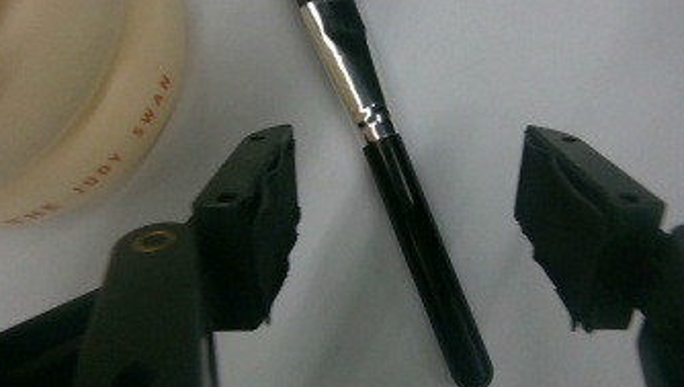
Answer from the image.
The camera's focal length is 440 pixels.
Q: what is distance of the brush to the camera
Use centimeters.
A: 12 centimetres.
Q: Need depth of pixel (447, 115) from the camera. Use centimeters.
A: 13 centimetres.
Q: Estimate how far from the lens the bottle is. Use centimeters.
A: No bottle visible.
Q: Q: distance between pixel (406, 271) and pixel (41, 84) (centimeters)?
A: 10 centimetres.
